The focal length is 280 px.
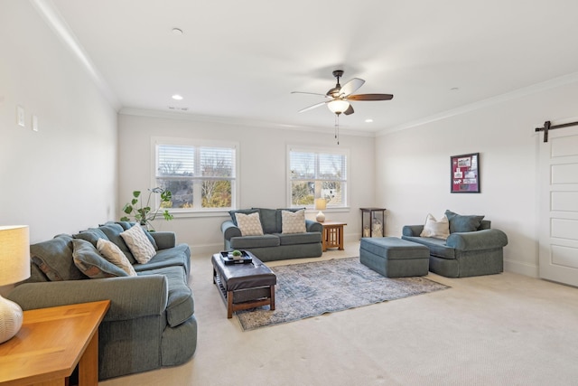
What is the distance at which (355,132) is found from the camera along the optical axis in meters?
6.88

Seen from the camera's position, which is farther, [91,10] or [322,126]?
[322,126]

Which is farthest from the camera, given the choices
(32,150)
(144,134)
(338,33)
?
(144,134)

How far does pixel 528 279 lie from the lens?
385 cm

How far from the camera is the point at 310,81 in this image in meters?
3.77

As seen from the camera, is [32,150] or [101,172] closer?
[32,150]

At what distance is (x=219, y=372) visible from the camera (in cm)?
189

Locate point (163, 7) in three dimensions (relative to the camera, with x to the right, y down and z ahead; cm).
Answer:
(-104, -153, 227)

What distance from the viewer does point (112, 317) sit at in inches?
69.7

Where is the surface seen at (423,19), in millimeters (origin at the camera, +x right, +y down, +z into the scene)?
(1165, -1506, 2391)

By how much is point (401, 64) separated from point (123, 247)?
386cm

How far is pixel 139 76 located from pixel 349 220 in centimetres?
525

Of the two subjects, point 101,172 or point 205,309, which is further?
point 101,172

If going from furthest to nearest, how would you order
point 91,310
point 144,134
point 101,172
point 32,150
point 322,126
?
1. point 322,126
2. point 144,134
3. point 101,172
4. point 32,150
5. point 91,310

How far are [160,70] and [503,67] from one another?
4218mm

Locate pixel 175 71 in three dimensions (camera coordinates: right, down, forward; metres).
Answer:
(-1.43, -1.53, 3.48)

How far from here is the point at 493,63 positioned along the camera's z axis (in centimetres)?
324

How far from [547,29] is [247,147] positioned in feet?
15.4

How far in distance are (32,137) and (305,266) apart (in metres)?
3.64

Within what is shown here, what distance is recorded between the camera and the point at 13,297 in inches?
65.2

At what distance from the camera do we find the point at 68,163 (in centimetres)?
277

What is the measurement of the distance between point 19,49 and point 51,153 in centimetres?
85

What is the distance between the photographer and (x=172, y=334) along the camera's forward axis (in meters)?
1.96
